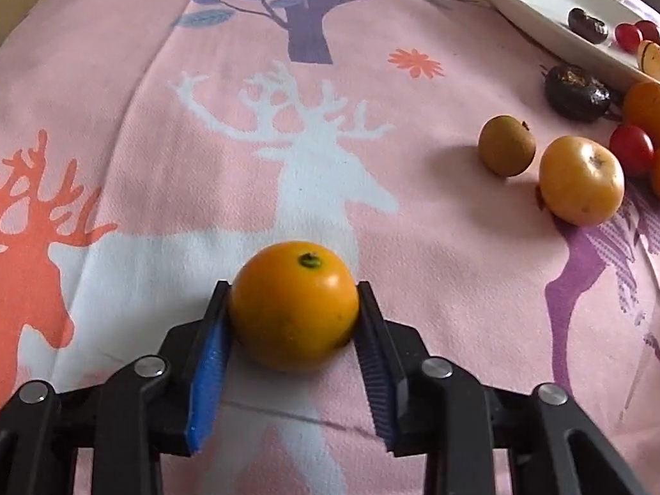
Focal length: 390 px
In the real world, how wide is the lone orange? 1.4 inches
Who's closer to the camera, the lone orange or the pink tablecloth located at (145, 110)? the lone orange
